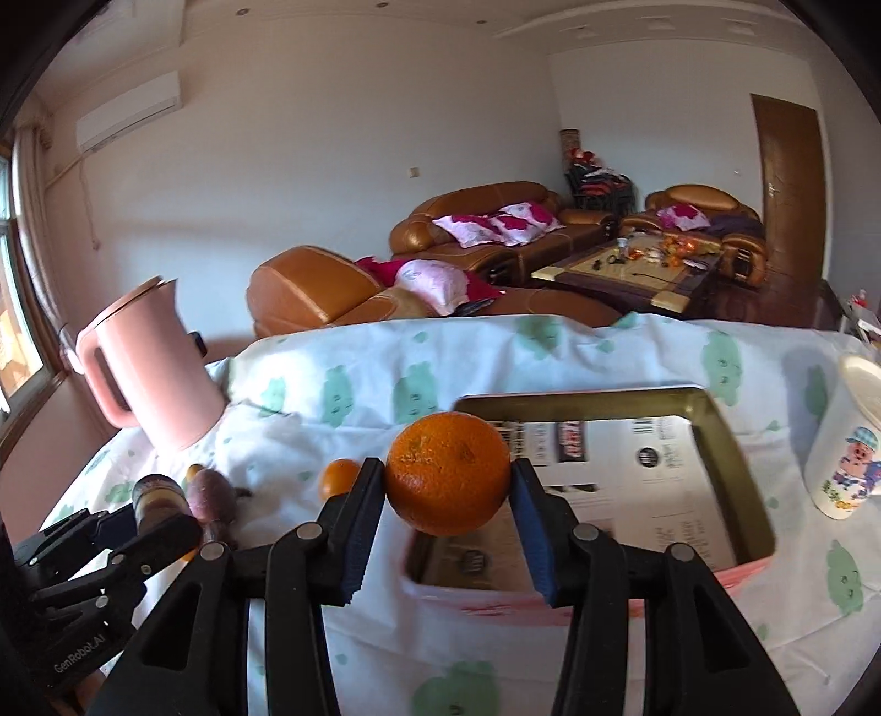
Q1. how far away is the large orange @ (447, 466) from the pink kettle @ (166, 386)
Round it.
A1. ~41 centimetres

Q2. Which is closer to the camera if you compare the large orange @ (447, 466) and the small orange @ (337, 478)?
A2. That would be the large orange.

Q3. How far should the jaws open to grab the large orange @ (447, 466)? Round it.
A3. Looks like 4 centimetres.

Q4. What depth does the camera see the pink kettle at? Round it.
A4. It's about 32 centimetres away.

